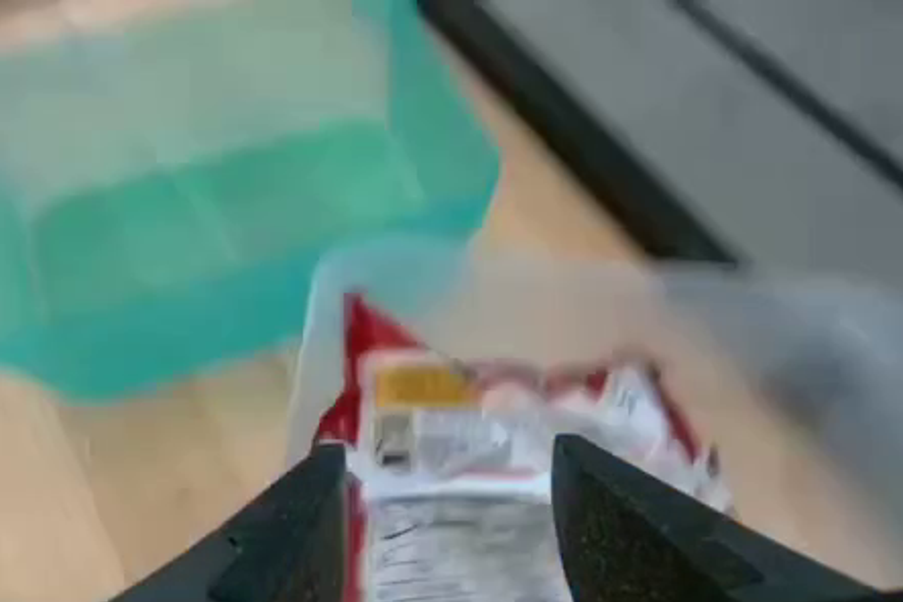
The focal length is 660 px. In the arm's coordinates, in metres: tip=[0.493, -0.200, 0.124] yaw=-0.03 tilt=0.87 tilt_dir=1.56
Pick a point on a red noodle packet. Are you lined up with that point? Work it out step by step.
Red noodle packet: at (476, 517)
Spot straight below the gripper: (433, 566)
Error right in the image: about 0.012 m
Error up in the image: about 0.012 m
Image right, in the arm's axes = (cos(yaw), sin(yaw)) = (cos(-0.03), sin(-0.03)) = (1.000, -0.030)
Image up, in the arm's axes = (-sin(yaw), cos(yaw)) = (0.030, 1.000)
Move = error right * image right + error up * image up = 0.012 * (1.000, -0.030) + 0.012 * (0.030, 1.000) = (0.012, 0.012) m
Goal = tip + move = (0.493, -0.200) + (0.012, 0.012) = (0.505, -0.188) m
Length of the move = sqrt(0.012^2 + 0.012^2) = 0.017 m
Lined up (within 0.02 m)? 0.017 < 0.02, so yes
